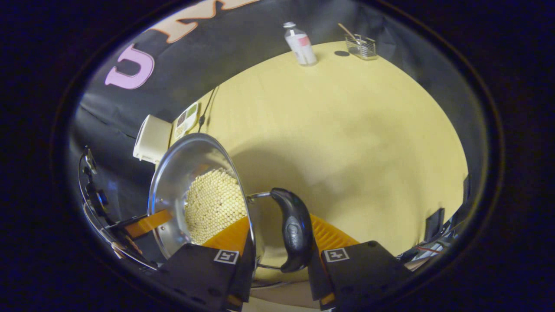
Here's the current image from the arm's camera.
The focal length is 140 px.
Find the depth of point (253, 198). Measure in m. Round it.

Approximately 0.12 m.

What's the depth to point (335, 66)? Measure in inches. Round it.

Point (335, 66) sits about 12 in away.

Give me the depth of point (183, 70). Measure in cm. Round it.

Point (183, 70) sits about 33 cm away.

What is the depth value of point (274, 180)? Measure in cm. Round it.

Roughly 28 cm.

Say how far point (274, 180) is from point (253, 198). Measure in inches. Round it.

Straight line: 6 in.

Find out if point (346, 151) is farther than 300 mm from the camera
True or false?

False.

